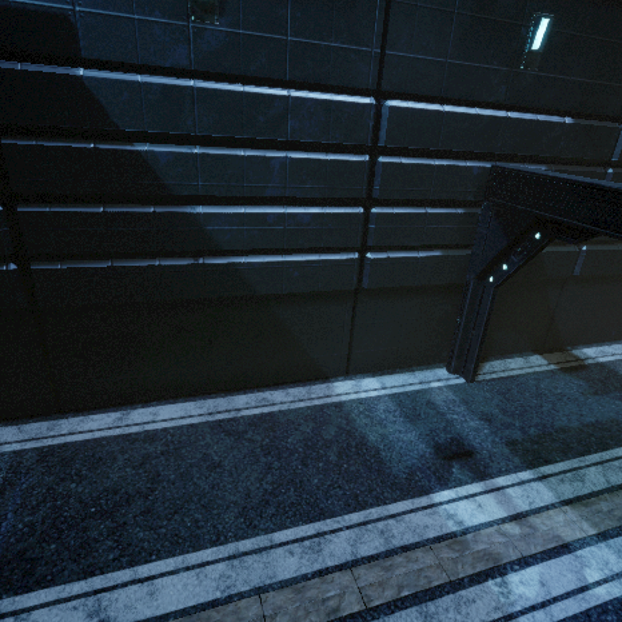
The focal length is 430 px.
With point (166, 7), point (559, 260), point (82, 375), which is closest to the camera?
point (166, 7)

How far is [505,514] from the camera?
674 centimetres

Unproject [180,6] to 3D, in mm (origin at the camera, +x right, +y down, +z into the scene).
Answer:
(-1880, -4441, 6413)

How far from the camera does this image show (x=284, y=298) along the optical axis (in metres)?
8.84

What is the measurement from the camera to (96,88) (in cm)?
635

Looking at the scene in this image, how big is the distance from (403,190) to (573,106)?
431cm

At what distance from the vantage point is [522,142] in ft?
28.7

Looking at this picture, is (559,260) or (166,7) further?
(559,260)

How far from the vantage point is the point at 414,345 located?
1041 centimetres

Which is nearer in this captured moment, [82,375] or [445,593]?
[445,593]

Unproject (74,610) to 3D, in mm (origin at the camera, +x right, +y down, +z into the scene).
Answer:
(-2832, 3603, 5165)

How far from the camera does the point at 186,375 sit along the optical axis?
889cm

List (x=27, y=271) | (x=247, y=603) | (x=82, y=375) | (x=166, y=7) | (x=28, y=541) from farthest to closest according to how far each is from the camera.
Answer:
(x=82, y=375) > (x=27, y=271) > (x=166, y=7) > (x=28, y=541) > (x=247, y=603)

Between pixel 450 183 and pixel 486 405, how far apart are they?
4.90 meters

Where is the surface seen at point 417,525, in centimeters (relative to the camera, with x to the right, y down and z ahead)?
(165, 331, 645)

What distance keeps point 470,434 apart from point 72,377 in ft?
25.6

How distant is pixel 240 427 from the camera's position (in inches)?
328

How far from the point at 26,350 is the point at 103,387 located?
146 centimetres

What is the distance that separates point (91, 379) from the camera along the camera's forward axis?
8.32m

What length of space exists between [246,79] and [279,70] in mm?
579

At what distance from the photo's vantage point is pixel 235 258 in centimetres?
802

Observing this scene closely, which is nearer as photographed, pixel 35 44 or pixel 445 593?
pixel 445 593

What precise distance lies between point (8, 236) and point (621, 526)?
10712 mm
